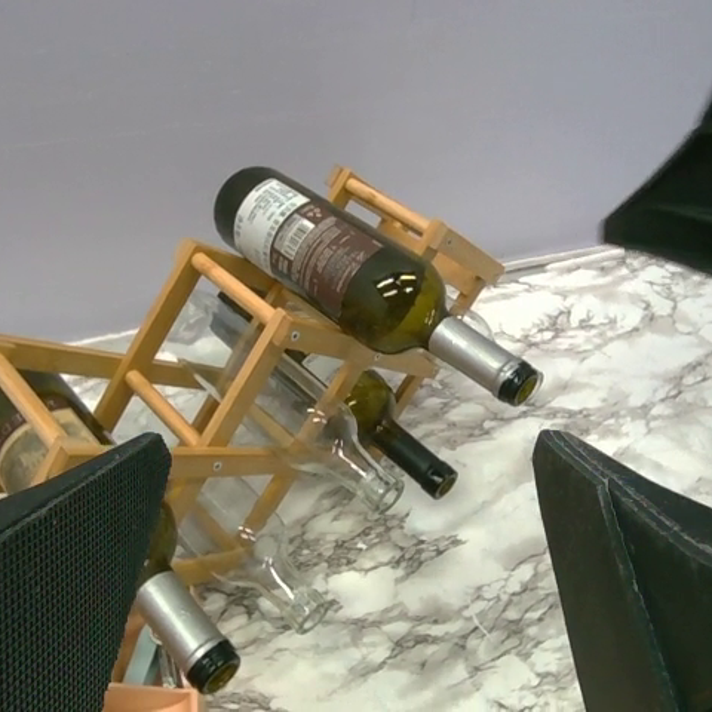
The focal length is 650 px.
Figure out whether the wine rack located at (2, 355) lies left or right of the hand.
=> left
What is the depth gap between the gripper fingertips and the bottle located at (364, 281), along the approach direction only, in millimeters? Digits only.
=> 235
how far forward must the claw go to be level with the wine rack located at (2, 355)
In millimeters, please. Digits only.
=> 180
